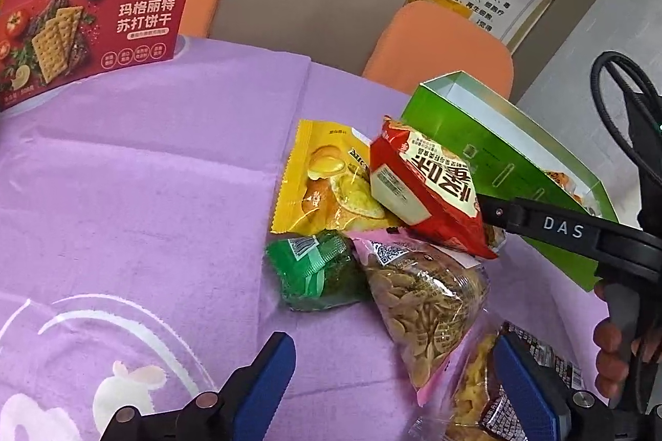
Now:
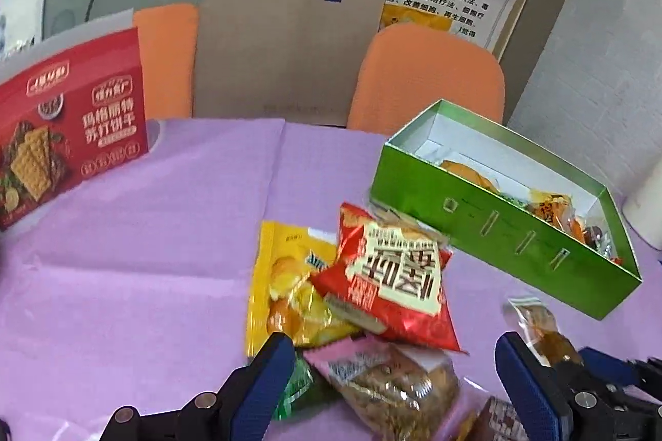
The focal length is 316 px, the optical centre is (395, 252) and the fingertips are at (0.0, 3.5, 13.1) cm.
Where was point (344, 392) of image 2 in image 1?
[375, 283]
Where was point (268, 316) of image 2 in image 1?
[305, 195]
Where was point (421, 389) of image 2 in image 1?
[461, 281]
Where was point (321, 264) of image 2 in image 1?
[362, 161]
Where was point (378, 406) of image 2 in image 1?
[416, 295]
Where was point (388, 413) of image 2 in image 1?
[421, 309]
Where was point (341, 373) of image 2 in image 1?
[384, 252]
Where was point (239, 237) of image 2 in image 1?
[265, 137]
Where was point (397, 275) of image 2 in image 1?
[441, 175]
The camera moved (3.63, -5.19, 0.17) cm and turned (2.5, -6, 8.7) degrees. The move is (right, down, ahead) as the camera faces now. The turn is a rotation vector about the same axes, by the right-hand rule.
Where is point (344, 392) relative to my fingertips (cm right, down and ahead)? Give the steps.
In image 1: (375, 283)
Lens distortion: too large to triangulate
Depth ≈ 14.0 cm
Right of the camera ≈ -2.5 cm
Down from the camera ≈ 6.8 cm
From the fingertips = (right, down, depth) − fingertips = (-2.5, 6.8, 14.0) − (0.0, 3.5, 13.1) = (-2.5, 3.3, 0.9) cm
Would the fingertips close on that exact spot? no
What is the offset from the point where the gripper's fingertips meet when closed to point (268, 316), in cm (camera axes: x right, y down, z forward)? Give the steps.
In image 1: (305, 195)
Lens distortion: too large to triangulate
Depth ≈ 16.5 cm
Right of the camera ≈ -7.1 cm
Down from the camera ≈ 3.6 cm
From the fingertips = (right, down, depth) − fingertips = (-7.1, 3.6, 16.5) − (0.0, 3.5, 13.1) = (-7.1, 0.1, 3.4) cm
Would the fingertips close on that exact spot? no
